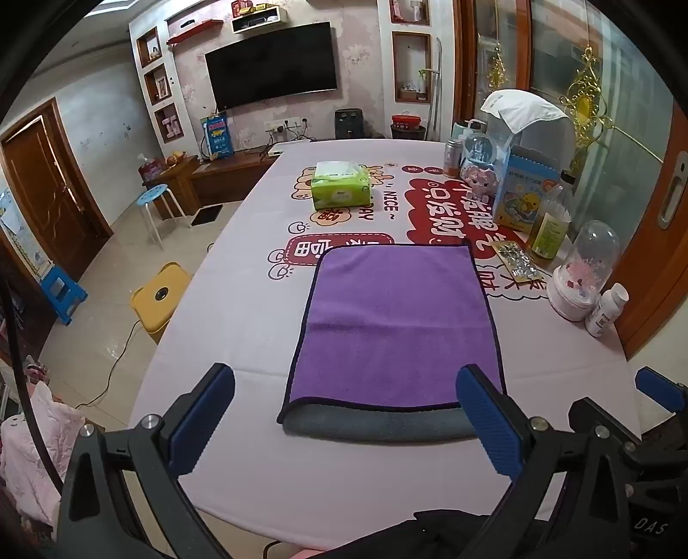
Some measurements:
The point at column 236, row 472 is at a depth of 10.1 inches.
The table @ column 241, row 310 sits 16.8 inches from the camera.
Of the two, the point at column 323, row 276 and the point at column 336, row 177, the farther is the point at column 336, row 177.
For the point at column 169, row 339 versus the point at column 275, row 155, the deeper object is the point at column 275, row 155.
